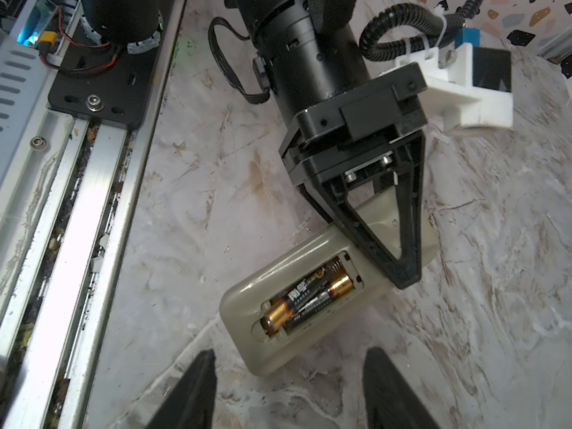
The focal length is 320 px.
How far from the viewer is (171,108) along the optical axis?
0.30m

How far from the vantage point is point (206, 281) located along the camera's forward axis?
0.27 meters

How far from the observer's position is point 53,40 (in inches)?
10.80

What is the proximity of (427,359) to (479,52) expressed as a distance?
26.8cm

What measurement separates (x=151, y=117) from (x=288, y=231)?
0.16 meters

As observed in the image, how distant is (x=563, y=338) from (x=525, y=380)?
93mm

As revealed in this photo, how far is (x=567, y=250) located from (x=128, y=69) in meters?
0.60

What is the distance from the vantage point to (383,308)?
32.2cm

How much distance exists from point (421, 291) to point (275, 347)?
223 millimetres

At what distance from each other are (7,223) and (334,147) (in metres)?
0.24

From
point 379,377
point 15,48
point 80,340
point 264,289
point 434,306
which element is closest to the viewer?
point 379,377

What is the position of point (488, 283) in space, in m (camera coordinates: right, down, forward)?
(0.242, 0.076, 0.381)

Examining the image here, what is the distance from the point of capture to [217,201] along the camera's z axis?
292 mm

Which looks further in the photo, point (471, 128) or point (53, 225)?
point (53, 225)

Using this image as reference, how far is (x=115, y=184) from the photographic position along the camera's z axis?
0.27 meters

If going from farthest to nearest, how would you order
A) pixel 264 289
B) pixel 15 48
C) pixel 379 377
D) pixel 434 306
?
pixel 434 306 → pixel 15 48 → pixel 264 289 → pixel 379 377

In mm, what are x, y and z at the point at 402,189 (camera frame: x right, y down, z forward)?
(66, -14, 177)

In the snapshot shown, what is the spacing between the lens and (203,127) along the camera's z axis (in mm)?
306

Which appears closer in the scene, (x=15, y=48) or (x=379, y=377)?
(x=379, y=377)

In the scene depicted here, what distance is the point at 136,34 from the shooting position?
273mm

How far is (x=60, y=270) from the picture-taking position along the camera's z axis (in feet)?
0.78

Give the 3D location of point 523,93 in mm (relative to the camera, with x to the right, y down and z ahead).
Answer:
(420, -201, 536)

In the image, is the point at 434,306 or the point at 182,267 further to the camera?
the point at 434,306
